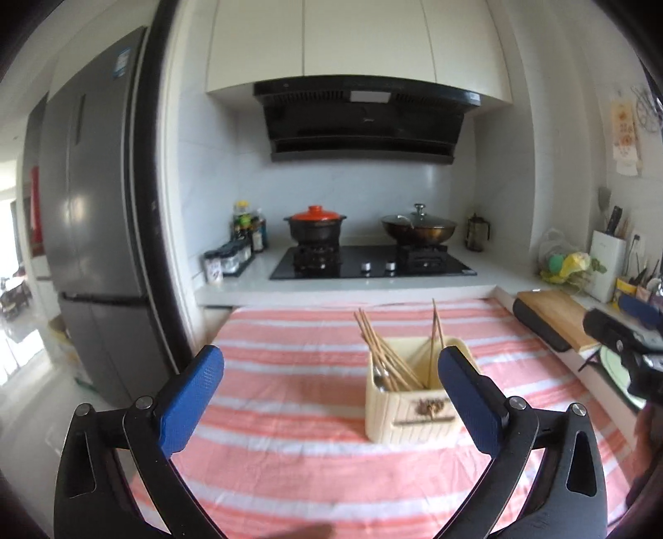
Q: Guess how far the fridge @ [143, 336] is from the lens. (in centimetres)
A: 75.8
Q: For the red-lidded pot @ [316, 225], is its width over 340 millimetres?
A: No.
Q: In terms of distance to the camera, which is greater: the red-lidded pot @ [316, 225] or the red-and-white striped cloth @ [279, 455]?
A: red-lidded pot
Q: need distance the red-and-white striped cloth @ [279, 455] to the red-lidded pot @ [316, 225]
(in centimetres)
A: 76.8
